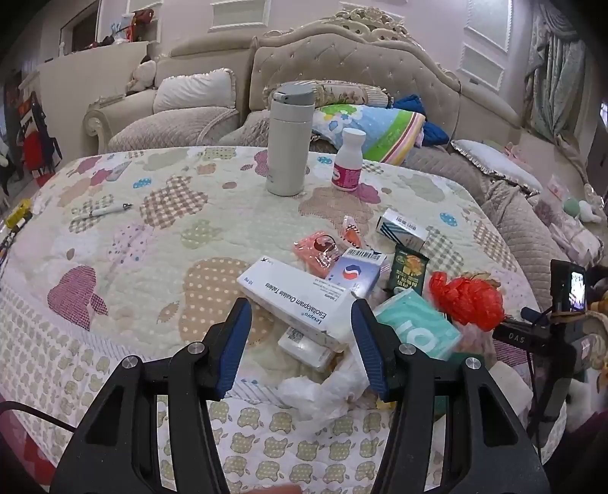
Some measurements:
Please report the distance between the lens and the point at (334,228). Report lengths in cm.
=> The depth is 32.2 centimeters.
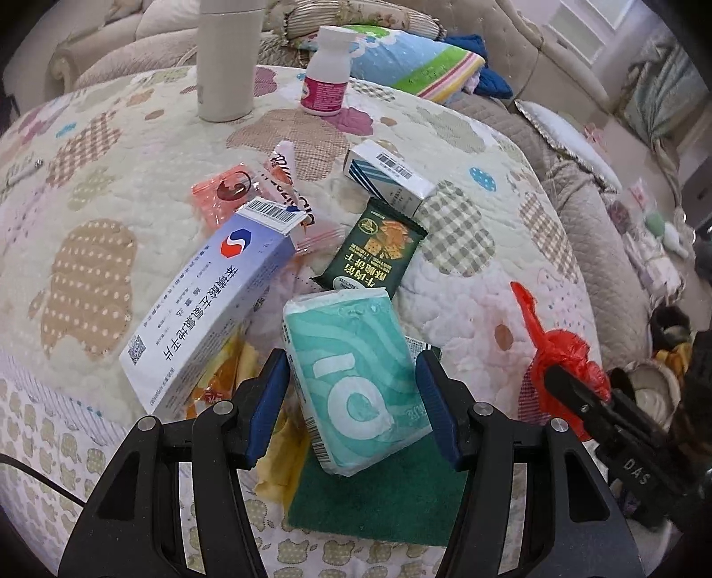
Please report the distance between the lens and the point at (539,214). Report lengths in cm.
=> The depth is 29.9 centimeters.
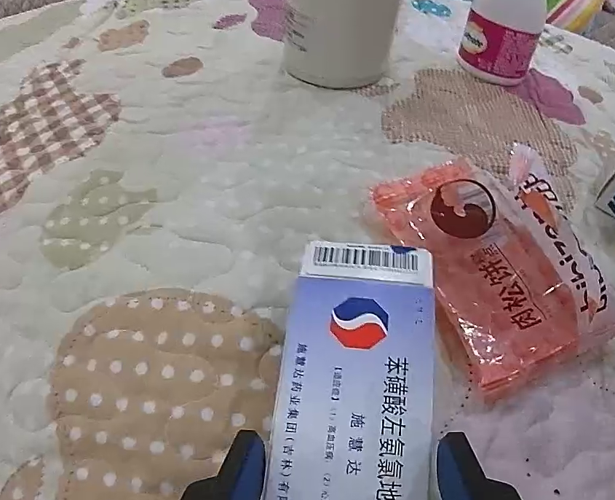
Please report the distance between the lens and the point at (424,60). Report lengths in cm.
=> The depth is 27.8 centimeters.
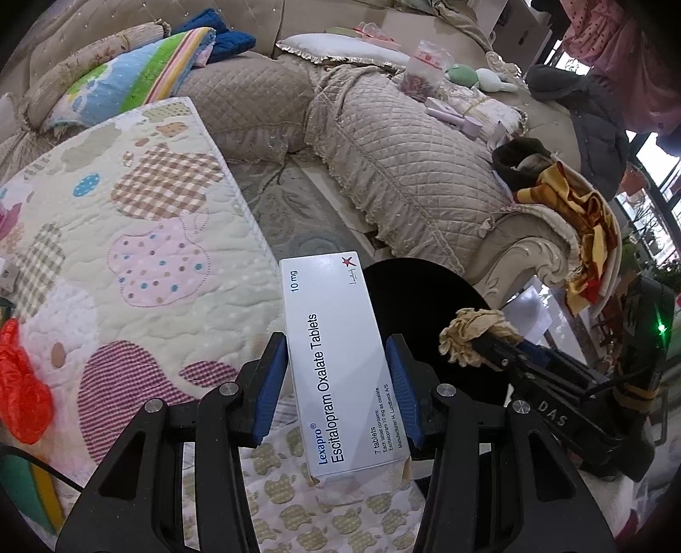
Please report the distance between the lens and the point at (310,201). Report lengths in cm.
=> The depth is 95.1 centimeters.
